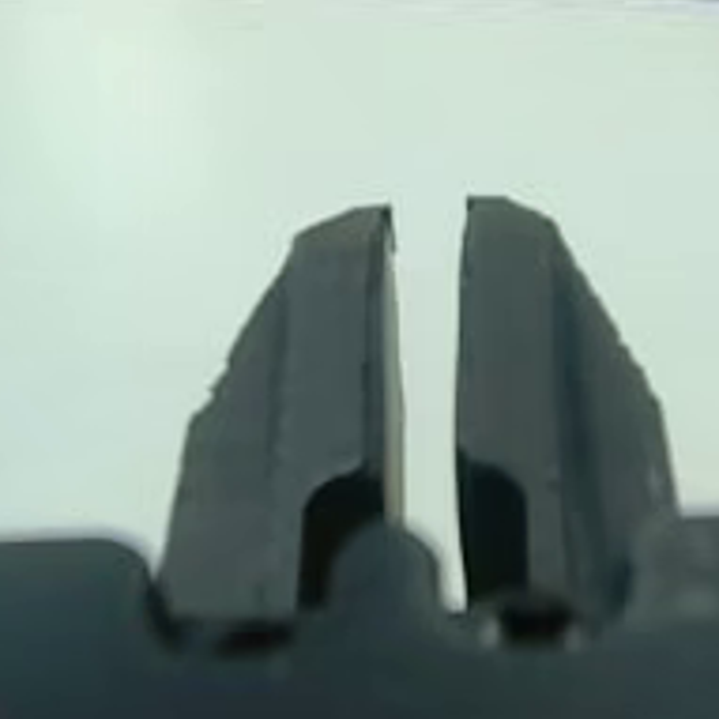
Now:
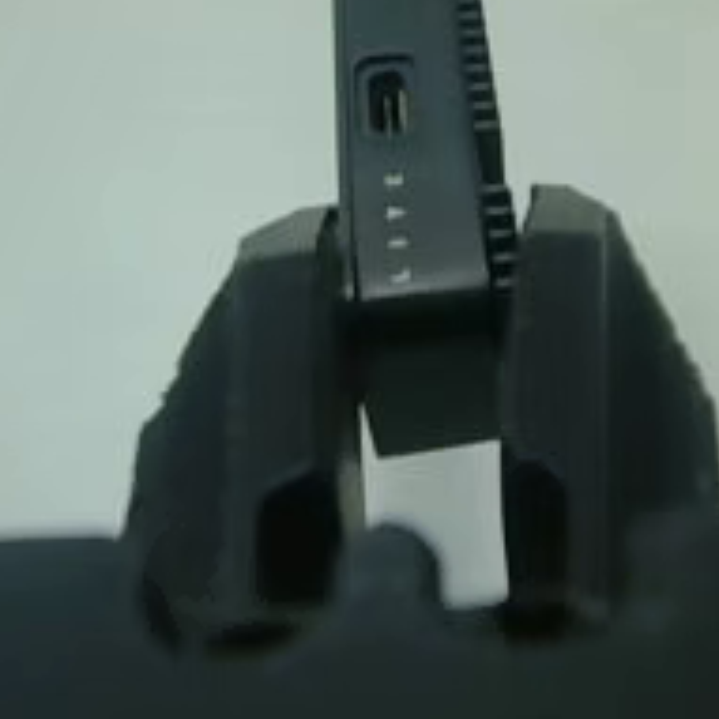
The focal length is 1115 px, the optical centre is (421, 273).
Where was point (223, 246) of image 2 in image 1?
hidden
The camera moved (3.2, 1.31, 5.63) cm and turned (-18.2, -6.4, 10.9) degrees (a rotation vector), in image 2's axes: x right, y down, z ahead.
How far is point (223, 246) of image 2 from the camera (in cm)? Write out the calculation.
Match in image 1: hidden, so can't triangulate
Depth by eye: about 21.5 cm
